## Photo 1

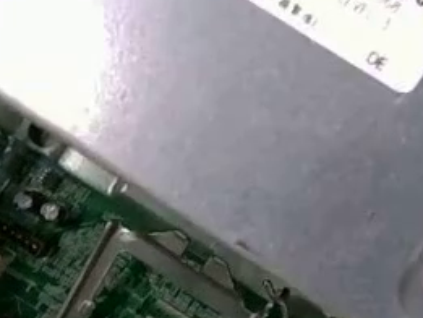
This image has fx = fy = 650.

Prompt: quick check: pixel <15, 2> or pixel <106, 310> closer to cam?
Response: Pixel <15, 2>

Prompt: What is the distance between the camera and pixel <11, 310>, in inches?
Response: 7.6 inches

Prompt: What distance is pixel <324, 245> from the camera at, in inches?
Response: 2.2 inches

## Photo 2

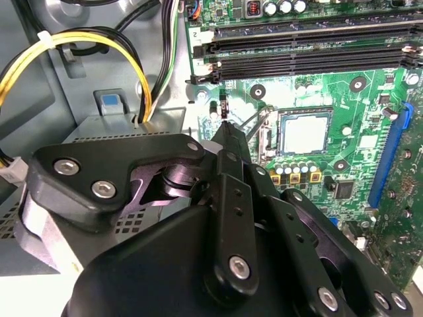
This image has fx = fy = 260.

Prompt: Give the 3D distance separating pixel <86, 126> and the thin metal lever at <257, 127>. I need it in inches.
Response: 5.5 inches

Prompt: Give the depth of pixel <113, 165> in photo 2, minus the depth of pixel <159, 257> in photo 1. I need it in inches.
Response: -4.1 inches

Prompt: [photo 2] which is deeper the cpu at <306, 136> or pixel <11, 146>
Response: The cpu at <306, 136>

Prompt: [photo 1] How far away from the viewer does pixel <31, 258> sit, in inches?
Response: 7.7 inches

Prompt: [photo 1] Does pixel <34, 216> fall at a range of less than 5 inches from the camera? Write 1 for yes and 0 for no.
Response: 0

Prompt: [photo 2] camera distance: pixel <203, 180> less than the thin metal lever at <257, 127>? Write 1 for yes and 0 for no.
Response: 1

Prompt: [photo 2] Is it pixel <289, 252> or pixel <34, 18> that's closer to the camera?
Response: Pixel <289, 252>

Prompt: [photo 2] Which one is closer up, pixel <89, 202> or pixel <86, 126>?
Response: Pixel <89, 202>

